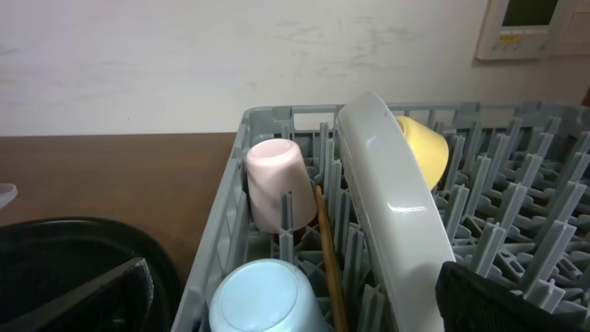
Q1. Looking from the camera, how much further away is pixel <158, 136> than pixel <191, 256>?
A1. 28.9 centimeters

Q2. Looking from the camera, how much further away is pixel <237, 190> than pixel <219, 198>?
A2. 4.2 centimeters

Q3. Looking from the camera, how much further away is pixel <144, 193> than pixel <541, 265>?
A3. 18.1 centimeters

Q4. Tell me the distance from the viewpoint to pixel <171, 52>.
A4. 55.5 centimeters

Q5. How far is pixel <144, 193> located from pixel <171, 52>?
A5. 27.6 centimeters

